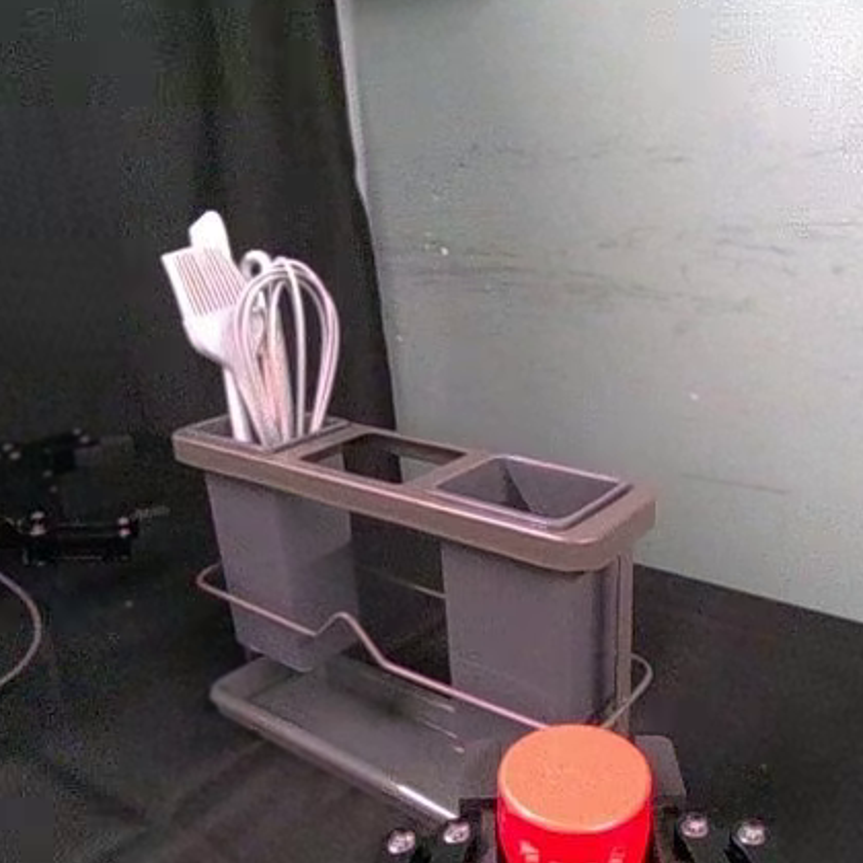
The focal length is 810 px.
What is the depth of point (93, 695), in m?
0.46
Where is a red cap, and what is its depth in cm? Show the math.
Position in the image: (574, 818)
Opposite edges: (498, 821), (652, 821)
Size in pixels = 652 − 498 = 154 px
Physical size ≈ 2.5 cm
Distance from the camera = focal length × physical size / size in pixels = 810 × 2.5 / 154 = 13.1 cm
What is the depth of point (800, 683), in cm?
45.5
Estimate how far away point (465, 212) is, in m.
0.92
